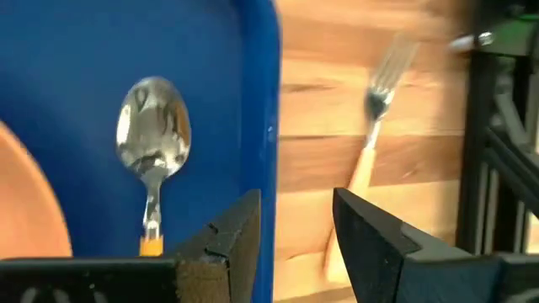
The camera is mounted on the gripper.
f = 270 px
Which side of the frame, right or left, would you cut away to lose the fork at (375, 119) while keeping the spoon at (153, 139)? Format: JSON
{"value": "right"}
If a robot wrongly reported which side of the spoon at (153, 139) the fork at (375, 119) is on, what did it report, left or right? Format: JSON
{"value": "left"}
